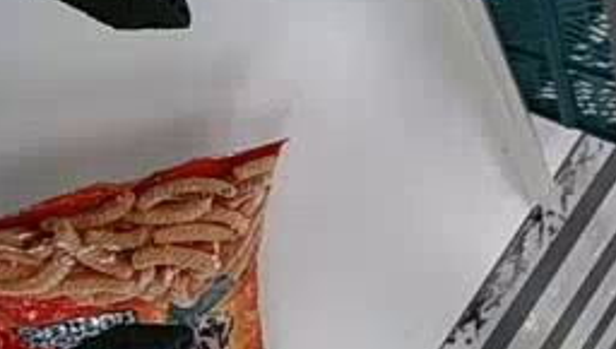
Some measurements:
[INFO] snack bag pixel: x=212, y=217
